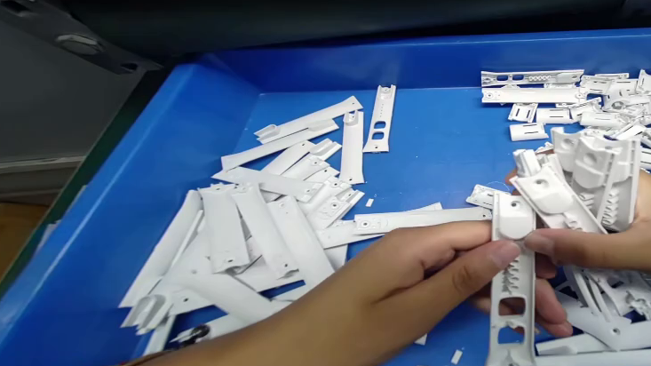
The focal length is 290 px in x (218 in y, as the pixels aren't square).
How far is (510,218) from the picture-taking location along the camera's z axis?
4.29 inches

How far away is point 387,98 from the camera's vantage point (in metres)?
0.324

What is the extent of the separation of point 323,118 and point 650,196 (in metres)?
0.310

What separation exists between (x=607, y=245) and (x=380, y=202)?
206 millimetres

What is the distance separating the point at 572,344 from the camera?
0.156 m

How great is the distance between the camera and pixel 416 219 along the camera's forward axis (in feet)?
0.766

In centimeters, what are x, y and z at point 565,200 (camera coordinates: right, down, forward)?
(8.9, 1.2, 9.2)

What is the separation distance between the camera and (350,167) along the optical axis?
0.307m

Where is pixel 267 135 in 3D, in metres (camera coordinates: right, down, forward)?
(-0.054, -0.066, 0.363)

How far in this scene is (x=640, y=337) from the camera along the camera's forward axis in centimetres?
12.9

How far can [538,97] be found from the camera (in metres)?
0.230

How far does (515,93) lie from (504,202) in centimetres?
21.1

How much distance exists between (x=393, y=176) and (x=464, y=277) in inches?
7.29

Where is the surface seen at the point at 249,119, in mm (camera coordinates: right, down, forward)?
(-75, -93, 395)

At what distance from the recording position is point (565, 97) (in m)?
0.217

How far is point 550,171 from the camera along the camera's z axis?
9.2cm
